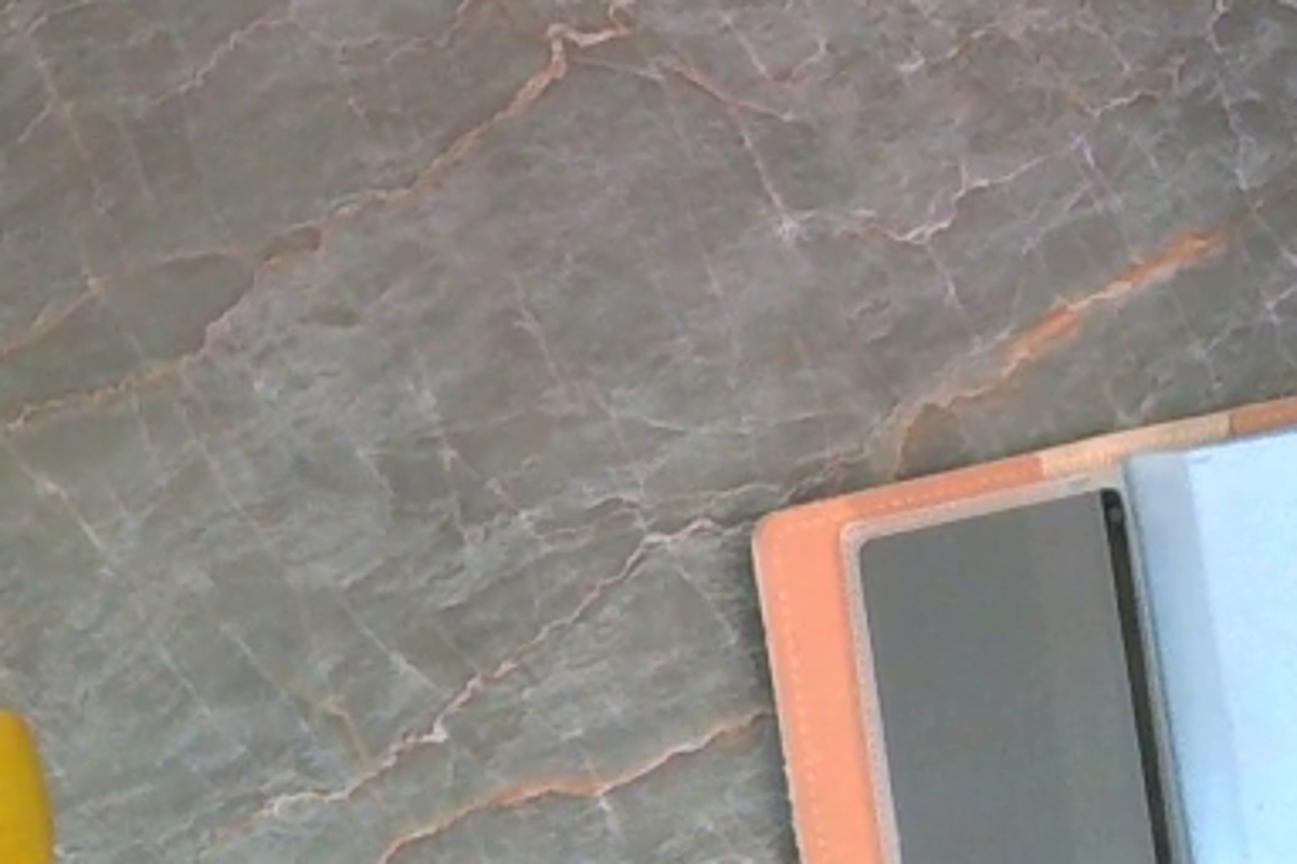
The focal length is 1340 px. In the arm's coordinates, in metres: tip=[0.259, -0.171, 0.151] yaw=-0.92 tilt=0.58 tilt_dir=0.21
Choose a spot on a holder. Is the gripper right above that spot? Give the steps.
Holder: at (1159, 726)
Spot straight below the gripper: (474, 546)
Offset right in the picture ≈ 0.126 m
Offset up in the picture ≈ -0.038 m
Picture right, in the arm's axes = (cos(yaw), sin(yaw)) = (cos(-0.92), sin(-0.92)) = (0.606, -0.796)
Picture up, in the arm's axes = (-sin(yaw), cos(yaw)) = (0.796, 0.606)
Move = offset right × picture right + offset up × picture up = 0.126 × (0.606, -0.796) + (-0.038) × (0.796, 0.606) = (0.046, -0.123) m
Goal = tip + move = (0.259, -0.171) + (0.046, -0.123) = (0.305, -0.294) m
Distance to move = √(0.046² + (-0.123)²) = 0.131 m
Lined up (within 0.02 m)? 0.131 ≥ 0.02, so no
